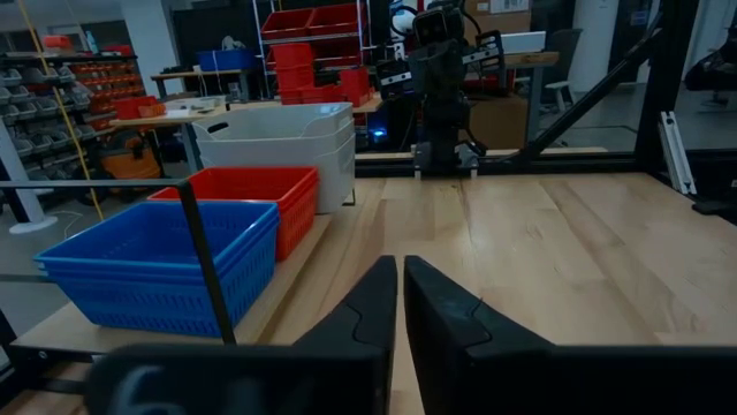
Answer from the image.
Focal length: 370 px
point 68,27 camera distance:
3.73 meters
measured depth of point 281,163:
0.47 meters
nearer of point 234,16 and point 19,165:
point 19,165
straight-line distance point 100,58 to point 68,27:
0.64 meters
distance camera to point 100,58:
3.54 meters
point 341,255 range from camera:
0.47 meters
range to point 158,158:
3.37 meters
